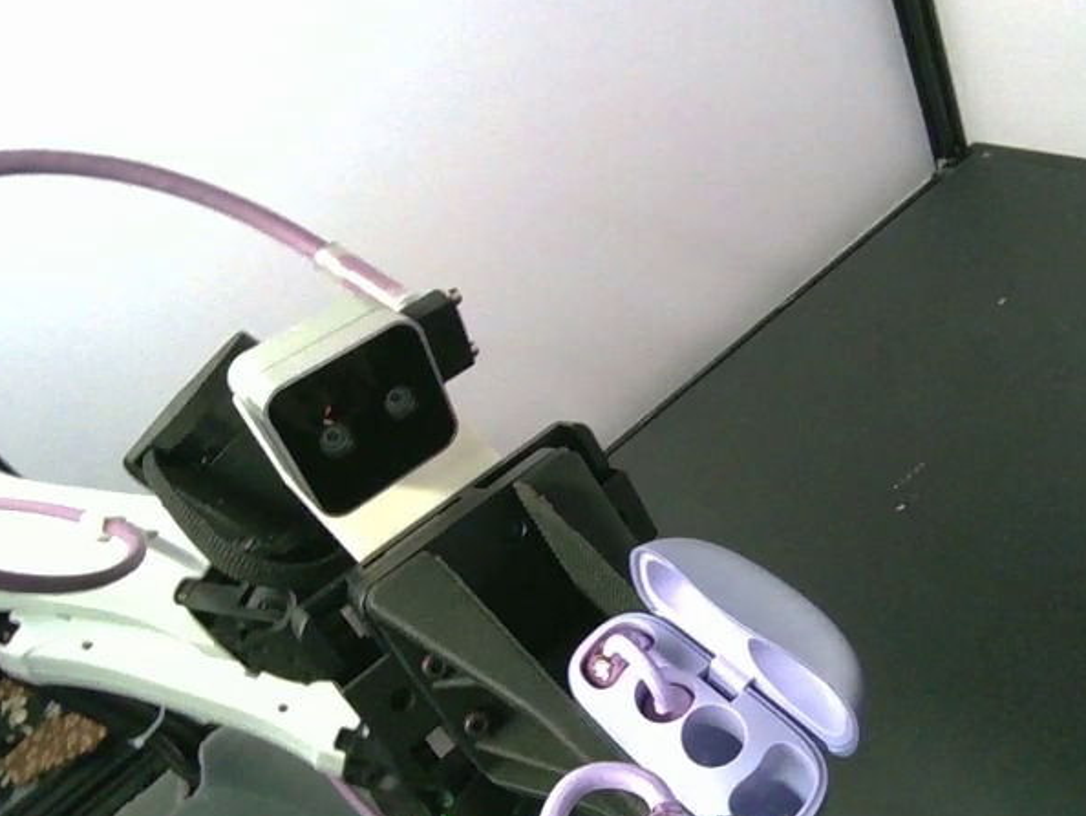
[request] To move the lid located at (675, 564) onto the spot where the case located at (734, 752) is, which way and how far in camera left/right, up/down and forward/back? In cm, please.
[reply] 1 cm right, 4 cm down, 0 cm back
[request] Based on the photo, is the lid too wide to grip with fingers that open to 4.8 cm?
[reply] no
